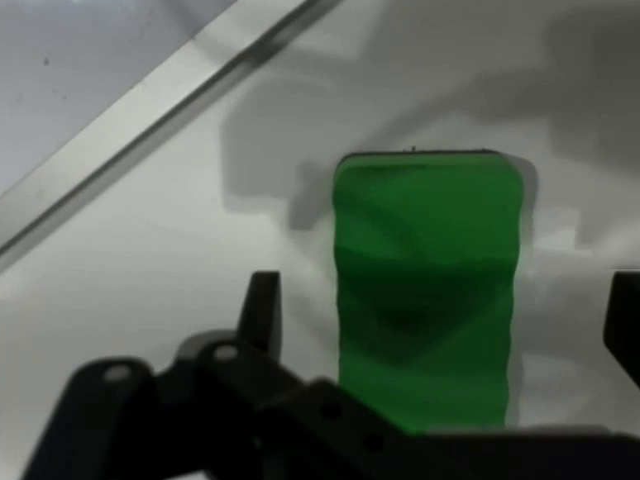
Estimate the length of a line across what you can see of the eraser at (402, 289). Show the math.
True size: about 5.3 cm
Edge pixels: (335, 289), (514, 291)
Apparent size = sqrt((514 - 335)^2 + (291 - 289)^2) = 179 px
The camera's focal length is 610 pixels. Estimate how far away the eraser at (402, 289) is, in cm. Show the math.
Distance = focal length * true size / apparent size = 610 * 5.3 / 179 = 18.1 cm
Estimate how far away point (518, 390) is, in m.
0.215
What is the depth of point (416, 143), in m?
0.190
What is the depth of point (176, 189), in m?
0.200
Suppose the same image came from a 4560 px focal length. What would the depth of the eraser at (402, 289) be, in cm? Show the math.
Distance = focal length * true size / apparent size = 4560 * 5.3 / 179 = 135.0 cm
